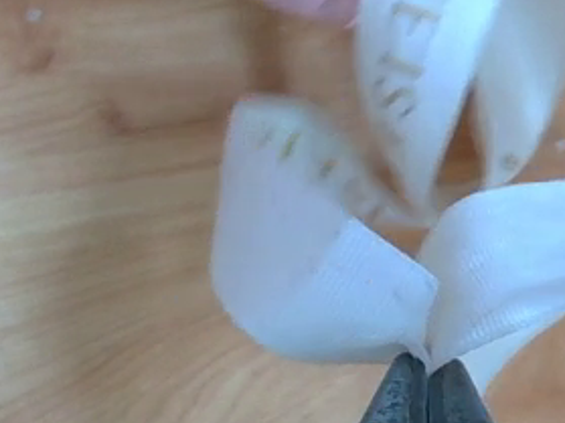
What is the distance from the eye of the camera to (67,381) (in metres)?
0.205

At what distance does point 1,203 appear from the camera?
0.201 m

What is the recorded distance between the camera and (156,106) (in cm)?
20.8

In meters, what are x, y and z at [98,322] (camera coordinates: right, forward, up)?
(-0.040, 0.207, -0.026)

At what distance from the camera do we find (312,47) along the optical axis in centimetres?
21.6

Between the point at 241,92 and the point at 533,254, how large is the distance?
9.3cm

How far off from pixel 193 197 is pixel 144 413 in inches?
2.04

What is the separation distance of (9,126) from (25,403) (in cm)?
6.1

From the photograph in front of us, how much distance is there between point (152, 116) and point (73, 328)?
0.051 metres

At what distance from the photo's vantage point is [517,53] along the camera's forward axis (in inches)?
7.25

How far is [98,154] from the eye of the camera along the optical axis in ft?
0.675

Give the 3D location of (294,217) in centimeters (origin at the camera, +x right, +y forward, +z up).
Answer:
(0.3, 16.5, -0.1)

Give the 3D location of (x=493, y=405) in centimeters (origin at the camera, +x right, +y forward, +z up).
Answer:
(5.7, 23.1, -5.3)

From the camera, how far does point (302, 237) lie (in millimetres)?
161

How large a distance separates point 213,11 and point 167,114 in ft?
0.086

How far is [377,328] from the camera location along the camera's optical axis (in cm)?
14.9

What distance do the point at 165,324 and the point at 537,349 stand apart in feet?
0.330

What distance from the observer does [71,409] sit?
206 millimetres
